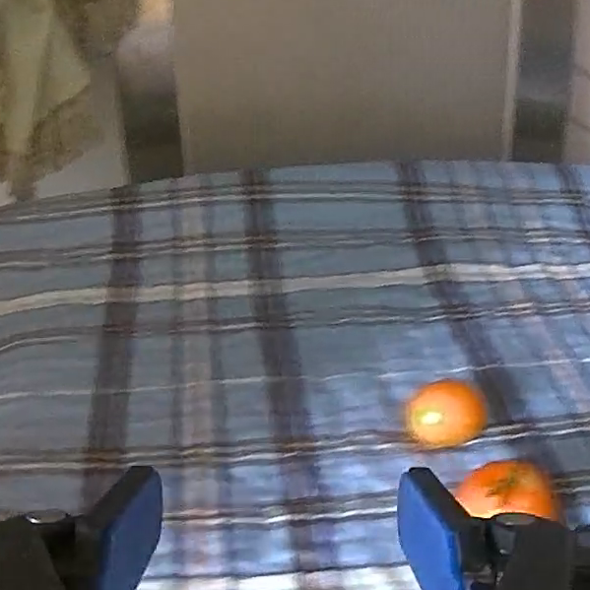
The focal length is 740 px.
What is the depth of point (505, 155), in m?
0.631
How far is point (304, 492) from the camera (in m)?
0.304
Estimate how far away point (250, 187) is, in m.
0.489
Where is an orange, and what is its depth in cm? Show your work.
Location: (443, 411)
Opposite edges: (405, 414), (486, 414)
Apparent size = 486 − 405 = 81 px
Actual size ≈ 3.6 cm
Depth = focal length × actual size / apparent size = 740 × 3.6 / 81 = 32.9 cm
